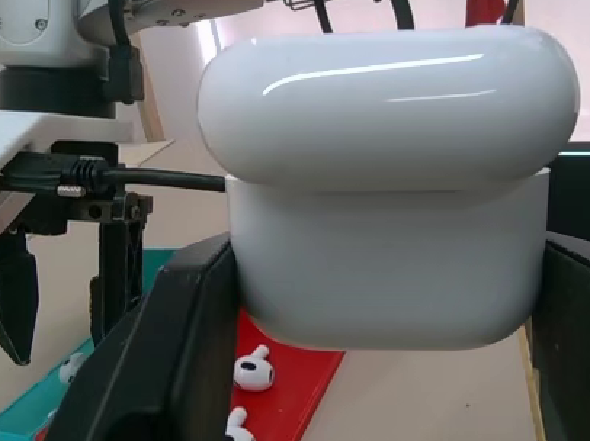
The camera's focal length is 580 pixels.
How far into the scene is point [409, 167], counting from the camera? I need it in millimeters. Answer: 73 millimeters.
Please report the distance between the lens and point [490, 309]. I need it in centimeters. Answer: 8.5 centimeters.
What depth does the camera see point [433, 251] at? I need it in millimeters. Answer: 84 millimeters.
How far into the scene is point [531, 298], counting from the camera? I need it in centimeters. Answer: 8.5 centimeters.
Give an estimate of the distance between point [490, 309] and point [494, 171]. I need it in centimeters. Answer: 2.3 centimeters.
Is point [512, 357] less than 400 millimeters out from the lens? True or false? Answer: True.
